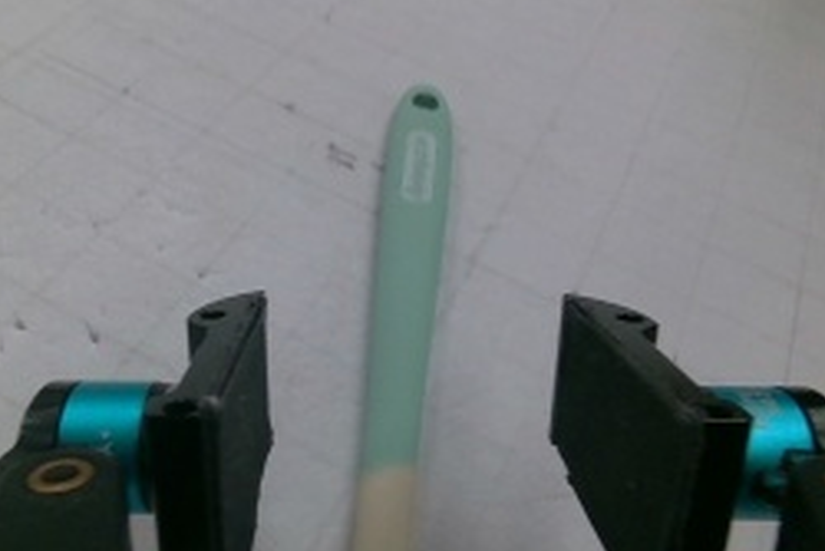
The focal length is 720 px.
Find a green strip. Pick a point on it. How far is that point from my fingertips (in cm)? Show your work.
Where the fingertips would meet: at (404, 363), depth ≈ 11.4 cm
Green strip: at (417, 133), depth ≈ 17.4 cm
Forward = object depth - fingertip depth = 17.4 - 11.4 = 6.0 cm
Right of the fingertips ≈ 0.8 cm
Down from the fingertips ≈ -5.2 cm
Total distance = sqrt(forward^2 + right^2 + down^2) = sqrt(6.0^2 + 0.8^2 + (-5.2)^2) = 8.0 cm
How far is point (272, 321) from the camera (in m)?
0.145
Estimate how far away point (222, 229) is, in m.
0.157
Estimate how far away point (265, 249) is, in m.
0.156
